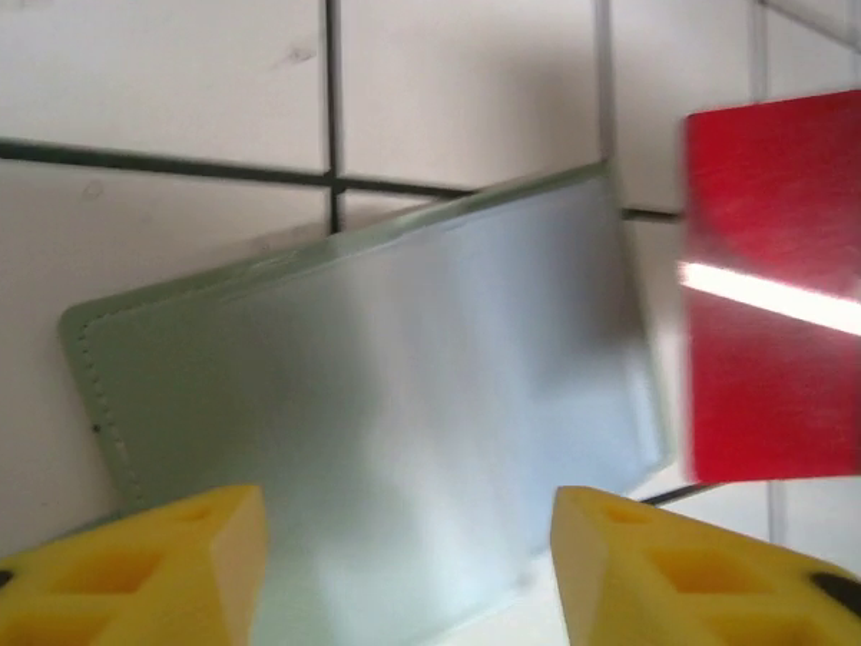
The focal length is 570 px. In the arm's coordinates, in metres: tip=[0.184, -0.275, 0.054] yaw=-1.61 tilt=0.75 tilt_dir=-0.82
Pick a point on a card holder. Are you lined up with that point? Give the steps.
Card holder: pixel (374, 388)
Going straight down, the gripper lands at: (318, 469)
Gap right in the picture ~ 0.013 m
Gap up in the picture ~ 0.017 m
Picture right, in the arm's axes = (cos(yaw), sin(yaw)) = (cos(-1.61), sin(-1.61)) = (-0.039, -0.999)
Picture up, in the arm's axes = (-sin(yaw), cos(yaw)) = (0.999, -0.039)
Move = gap right * picture right + gap up * picture up = 0.013 * (-0.039, -0.999) + 0.017 * (0.999, -0.039) = (0.016, -0.014) m
Target = tip + move = (0.184, -0.275) + (0.016, -0.014) = (0.200, -0.289) m
Length of the move = sqrt(0.016**2 + (-0.014)**2) = 0.021 m
Lined up (within 0.02 m)? 0.021 >= 0.02, so no
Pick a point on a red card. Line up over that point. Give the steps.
Red card: pixel (772, 288)
Going straight down, the gripper lands at: (318, 469)
Gap right in the picture ~ 0.078 m
Gap up in the picture ~ 0.038 m
Picture right, in the arm's axes = (cos(yaw), sin(yaw)) = (cos(-1.61), sin(-1.61)) = (-0.039, -0.999)
Picture up, in the arm's axes = (-sin(yaw), cos(yaw)) = (0.999, -0.039)
Move = gap right * picture right + gap up * picture up = 0.078 * (-0.039, -0.999) + 0.038 * (0.999, -0.039) = (0.035, -0.079) m
Target = tip + move = (0.184, -0.275) + (0.035, -0.079) = (0.219, -0.354) m
Length of the move = sqrt(0.035**2 + (-0.079)**2) = 0.086 m
Lined up before the move (within 0.02 m)? 0.086 >= 0.02, so no
